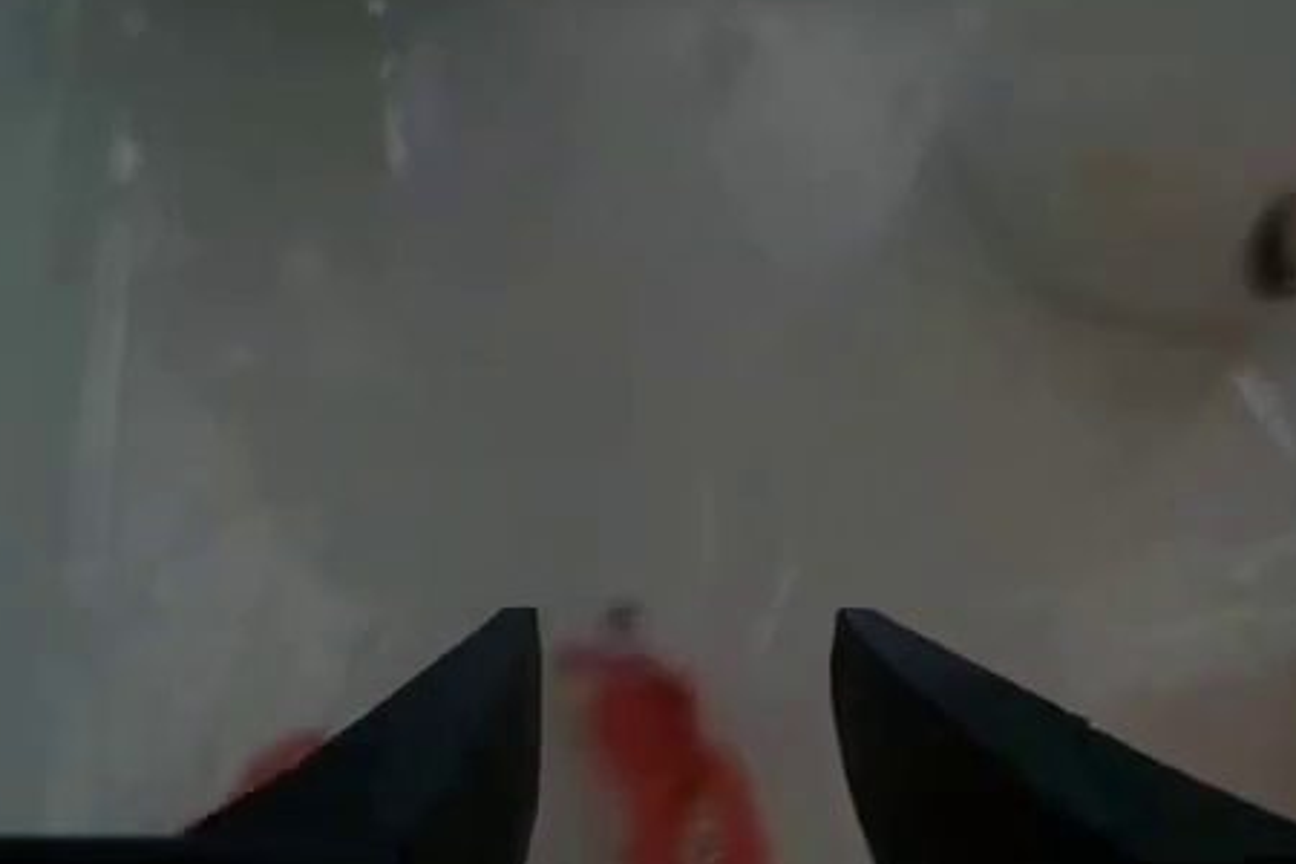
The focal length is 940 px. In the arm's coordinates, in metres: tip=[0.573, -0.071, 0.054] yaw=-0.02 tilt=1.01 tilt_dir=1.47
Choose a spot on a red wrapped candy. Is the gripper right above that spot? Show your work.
Red wrapped candy: pixel (658, 784)
Spot straight below the gripper: (628, 797)
Error right in the picture ≈ 0.005 m
Error up in the picture ≈ 0.002 m
Picture right, in the arm's axes = (cos(yaw), sin(yaw)) = (cos(-0.02), sin(-0.02)) = (1.000, -0.020)
Picture up, in the arm's axes = (-sin(yaw), cos(yaw)) = (0.020, 1.000)
Move = error right × picture right + error up × picture up = 0.005 × (1.000, -0.020) + 0.002 × (0.020, 1.000) = (0.005, 0.002) m
Target = tip + move = (0.573, -0.071) + (0.005, 0.002) = (0.578, -0.069) m
Distance to move = √(0.005² + 0.002²) = 0.005 m
Lined up (within 0.02 m)? 0.005 < 0.02, so yes
